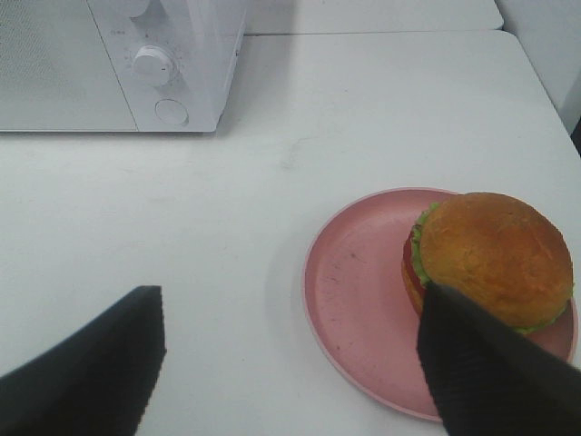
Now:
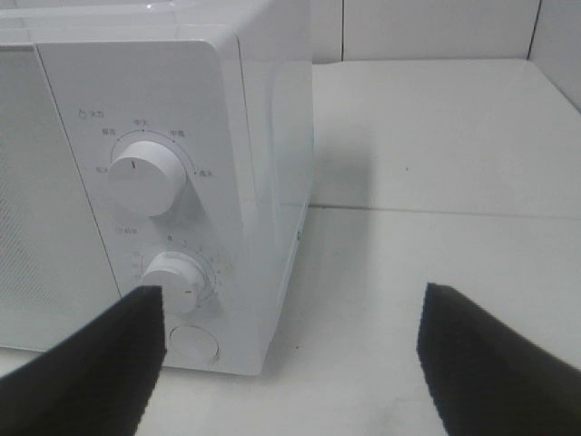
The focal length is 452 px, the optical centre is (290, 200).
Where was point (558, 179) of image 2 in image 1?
out of view
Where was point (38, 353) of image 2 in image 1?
[66, 136]
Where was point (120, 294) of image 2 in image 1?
[119, 81]
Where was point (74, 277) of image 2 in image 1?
[87, 71]
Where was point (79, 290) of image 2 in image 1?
[91, 81]
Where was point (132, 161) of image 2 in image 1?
out of view
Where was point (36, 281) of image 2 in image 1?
[61, 77]
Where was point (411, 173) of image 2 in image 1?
[327, 4]
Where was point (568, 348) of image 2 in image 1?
[409, 106]
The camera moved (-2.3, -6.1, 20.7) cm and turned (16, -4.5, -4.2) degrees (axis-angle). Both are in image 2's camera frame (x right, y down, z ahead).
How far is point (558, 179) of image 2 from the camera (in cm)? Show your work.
Same point in image 1: out of view, so can't triangulate
Depth by eye ≈ 57.9 cm
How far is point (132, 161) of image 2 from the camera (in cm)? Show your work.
Same point in image 1: out of view, so can't triangulate
Depth by eye ≈ 23.0 cm
